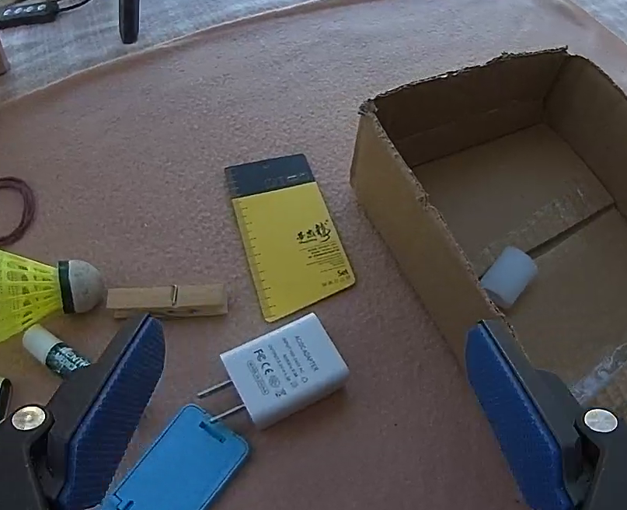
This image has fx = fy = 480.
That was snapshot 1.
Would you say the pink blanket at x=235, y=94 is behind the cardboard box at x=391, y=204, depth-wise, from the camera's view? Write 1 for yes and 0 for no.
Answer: 1
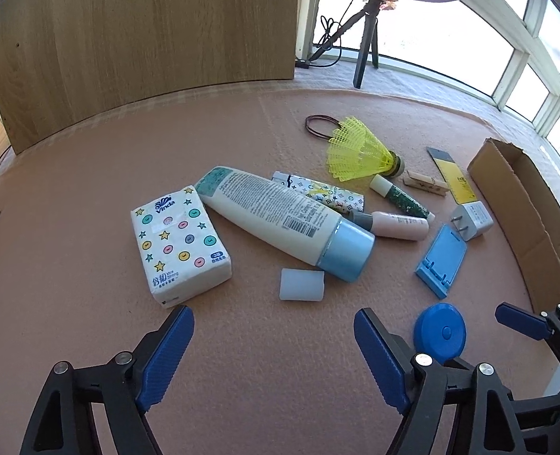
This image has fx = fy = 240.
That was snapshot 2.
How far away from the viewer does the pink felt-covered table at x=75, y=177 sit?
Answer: Close to 21cm.
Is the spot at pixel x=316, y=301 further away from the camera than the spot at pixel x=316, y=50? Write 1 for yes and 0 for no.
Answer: 0
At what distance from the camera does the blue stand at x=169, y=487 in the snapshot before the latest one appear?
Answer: Maybe 19cm.
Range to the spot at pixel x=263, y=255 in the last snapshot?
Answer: The depth is 18cm.
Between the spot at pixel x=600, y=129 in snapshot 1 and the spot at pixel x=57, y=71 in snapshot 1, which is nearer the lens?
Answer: The spot at pixel x=600, y=129 in snapshot 1 is the nearer one.
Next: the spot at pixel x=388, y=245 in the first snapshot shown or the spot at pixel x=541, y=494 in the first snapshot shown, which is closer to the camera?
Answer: The spot at pixel x=541, y=494 in the first snapshot shown is closer to the camera.
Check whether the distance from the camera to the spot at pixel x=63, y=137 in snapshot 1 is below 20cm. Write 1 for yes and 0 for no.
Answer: 0
